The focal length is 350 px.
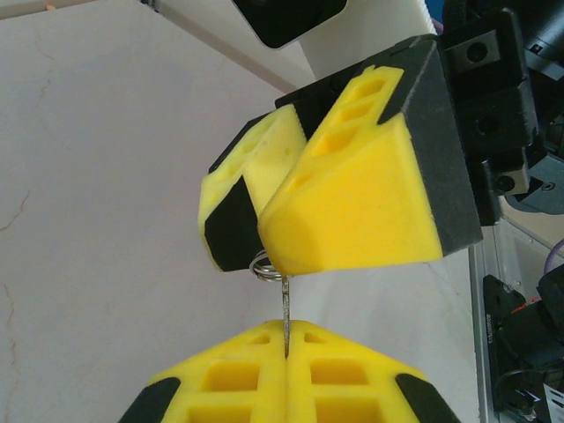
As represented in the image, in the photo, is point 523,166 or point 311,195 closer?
point 311,195

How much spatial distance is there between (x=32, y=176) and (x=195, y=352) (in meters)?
0.219

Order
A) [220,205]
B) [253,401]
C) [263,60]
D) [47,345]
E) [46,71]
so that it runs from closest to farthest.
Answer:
[253,401]
[220,205]
[47,345]
[46,71]
[263,60]

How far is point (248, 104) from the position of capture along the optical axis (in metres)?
0.538

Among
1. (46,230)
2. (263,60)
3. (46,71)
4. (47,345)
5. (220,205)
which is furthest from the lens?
(263,60)

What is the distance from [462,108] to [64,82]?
0.444 m

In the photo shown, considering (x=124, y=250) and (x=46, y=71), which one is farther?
(x=46, y=71)

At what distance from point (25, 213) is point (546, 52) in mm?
369

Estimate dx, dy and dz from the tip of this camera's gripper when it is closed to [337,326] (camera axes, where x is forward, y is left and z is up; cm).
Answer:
(25.8, -5.4, -8.2)

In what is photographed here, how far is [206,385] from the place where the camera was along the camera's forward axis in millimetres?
64

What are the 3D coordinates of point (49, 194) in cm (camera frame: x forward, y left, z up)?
(31.1, 21.1, 1.5)

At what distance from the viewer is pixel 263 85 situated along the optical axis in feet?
1.940

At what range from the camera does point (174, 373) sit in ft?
0.217

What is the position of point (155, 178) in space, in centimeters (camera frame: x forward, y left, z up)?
(37.2, 13.6, 3.5)

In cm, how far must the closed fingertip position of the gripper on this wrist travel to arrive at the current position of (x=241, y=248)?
2.8

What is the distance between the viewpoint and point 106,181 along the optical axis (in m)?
0.344

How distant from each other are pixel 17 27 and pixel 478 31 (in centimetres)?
53.2

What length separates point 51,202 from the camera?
12.07 inches

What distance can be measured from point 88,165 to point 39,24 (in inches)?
9.96

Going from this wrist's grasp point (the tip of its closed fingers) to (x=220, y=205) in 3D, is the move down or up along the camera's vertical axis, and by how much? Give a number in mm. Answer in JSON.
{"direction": "up", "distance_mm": 36}

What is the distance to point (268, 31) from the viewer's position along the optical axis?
136mm

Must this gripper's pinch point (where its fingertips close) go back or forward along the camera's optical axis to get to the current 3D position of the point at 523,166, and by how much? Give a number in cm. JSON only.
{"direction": "forward", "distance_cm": 2.3}

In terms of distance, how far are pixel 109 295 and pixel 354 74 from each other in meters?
0.258

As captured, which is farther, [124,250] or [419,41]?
[124,250]

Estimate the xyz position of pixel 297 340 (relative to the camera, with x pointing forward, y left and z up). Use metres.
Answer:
(0.079, -0.003, -0.029)

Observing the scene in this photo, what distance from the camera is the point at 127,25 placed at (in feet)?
1.754

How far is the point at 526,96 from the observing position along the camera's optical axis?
0.106 metres
